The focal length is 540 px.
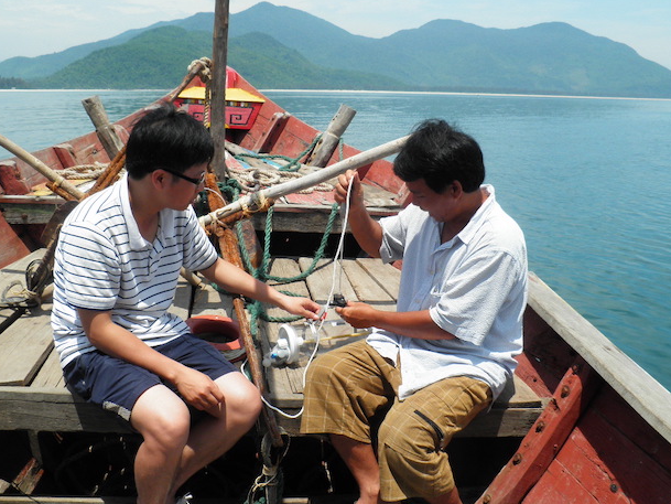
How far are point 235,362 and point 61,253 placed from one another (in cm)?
110

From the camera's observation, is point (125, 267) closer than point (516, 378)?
Yes

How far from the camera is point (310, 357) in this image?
9.09 feet

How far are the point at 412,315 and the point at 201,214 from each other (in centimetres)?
234

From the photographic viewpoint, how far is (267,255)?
3.61 m

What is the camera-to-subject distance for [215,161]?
3984mm

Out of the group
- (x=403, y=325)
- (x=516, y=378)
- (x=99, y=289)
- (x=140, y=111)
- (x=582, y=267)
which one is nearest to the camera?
(x=99, y=289)

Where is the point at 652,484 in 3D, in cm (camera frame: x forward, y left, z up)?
(210, -120, -88)

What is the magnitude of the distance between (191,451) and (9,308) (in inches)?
72.8

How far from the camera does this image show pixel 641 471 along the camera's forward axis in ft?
7.08

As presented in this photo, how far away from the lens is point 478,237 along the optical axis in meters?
2.20

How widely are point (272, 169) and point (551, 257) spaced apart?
26.3 ft

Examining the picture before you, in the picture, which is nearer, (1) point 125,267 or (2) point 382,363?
(1) point 125,267

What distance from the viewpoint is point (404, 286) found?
2.59 meters

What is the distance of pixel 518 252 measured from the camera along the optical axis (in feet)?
7.06

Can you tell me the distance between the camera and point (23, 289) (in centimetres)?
321

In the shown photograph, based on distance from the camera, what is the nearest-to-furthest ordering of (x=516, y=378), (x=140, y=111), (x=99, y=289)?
(x=99, y=289) < (x=516, y=378) < (x=140, y=111)

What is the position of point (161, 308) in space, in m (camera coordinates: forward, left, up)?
(2.23, 0.73, -0.23)

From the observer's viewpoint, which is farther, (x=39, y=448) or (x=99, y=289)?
(x=39, y=448)

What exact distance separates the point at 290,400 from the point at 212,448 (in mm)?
470

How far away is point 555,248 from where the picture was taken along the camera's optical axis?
12.7m

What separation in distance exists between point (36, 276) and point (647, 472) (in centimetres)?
324

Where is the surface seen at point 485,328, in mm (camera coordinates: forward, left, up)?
(2135, -585, -297)
